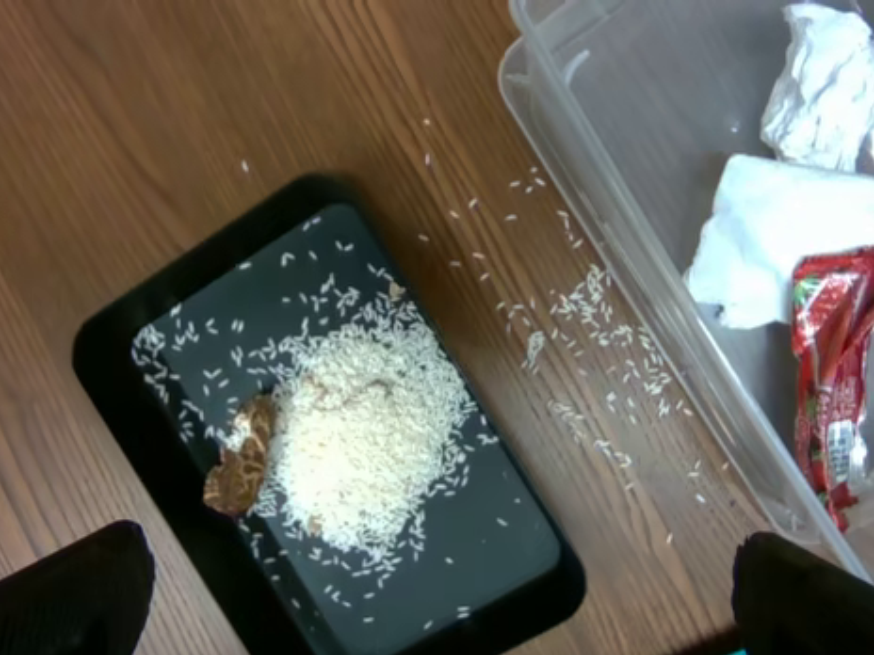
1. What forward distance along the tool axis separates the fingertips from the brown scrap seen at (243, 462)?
21.2 cm
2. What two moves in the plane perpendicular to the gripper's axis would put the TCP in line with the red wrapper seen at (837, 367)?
19.0 cm right, then 6.9 cm down
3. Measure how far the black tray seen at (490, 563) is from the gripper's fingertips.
28.4 cm
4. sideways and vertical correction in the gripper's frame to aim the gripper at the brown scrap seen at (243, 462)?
11.6 cm left, then 14.3 cm down
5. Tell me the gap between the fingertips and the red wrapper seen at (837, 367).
27.7 cm
